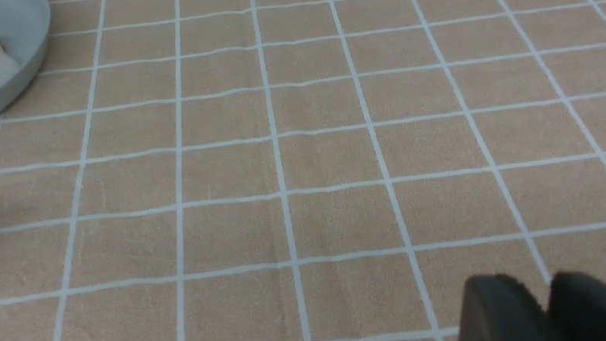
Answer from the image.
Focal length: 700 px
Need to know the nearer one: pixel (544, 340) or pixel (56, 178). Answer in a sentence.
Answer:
Comparing pixel (544, 340) and pixel (56, 178), the smaller distance from the camera belongs to pixel (544, 340).
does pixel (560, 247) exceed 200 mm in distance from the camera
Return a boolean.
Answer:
true
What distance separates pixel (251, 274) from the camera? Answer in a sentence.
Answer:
Pixel (251, 274) lies at roughly 283 mm from the camera.
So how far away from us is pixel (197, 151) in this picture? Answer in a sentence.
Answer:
Looking through the camera, pixel (197, 151) is about 337 mm away.
